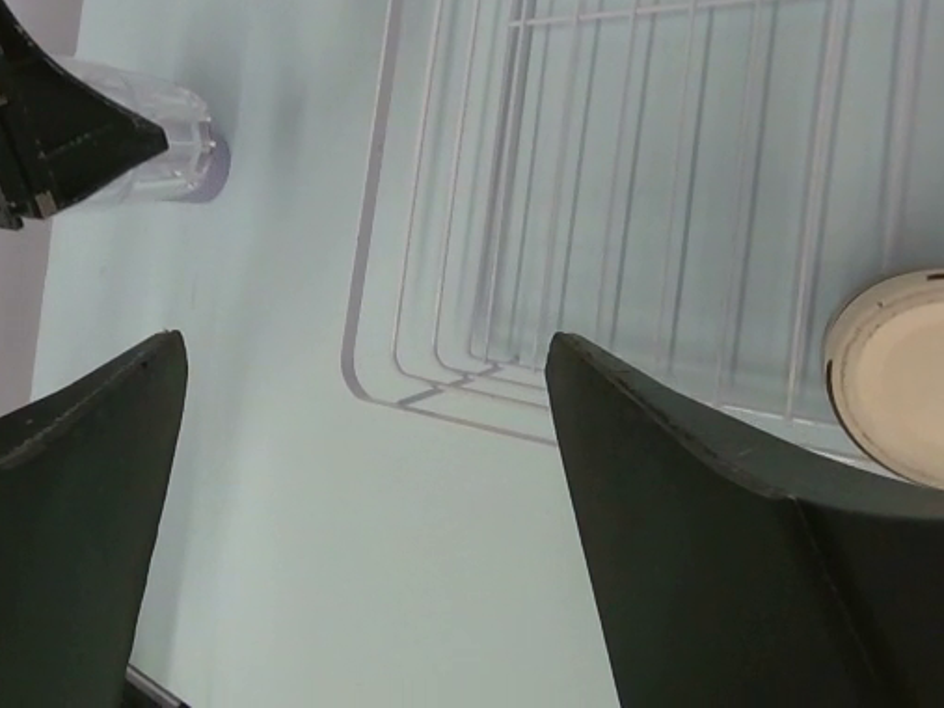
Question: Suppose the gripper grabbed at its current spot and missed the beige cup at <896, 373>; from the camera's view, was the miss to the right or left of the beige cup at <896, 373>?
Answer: left

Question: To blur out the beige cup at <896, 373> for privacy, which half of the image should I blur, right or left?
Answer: right

